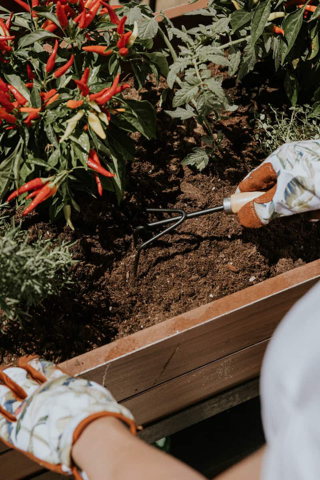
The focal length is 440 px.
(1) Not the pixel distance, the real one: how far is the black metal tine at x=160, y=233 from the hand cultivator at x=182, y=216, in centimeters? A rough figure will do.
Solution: approximately 5 centimeters
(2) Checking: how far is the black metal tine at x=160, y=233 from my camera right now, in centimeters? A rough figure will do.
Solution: approximately 68 centimeters
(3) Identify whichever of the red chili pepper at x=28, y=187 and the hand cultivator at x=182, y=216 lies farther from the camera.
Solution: the hand cultivator
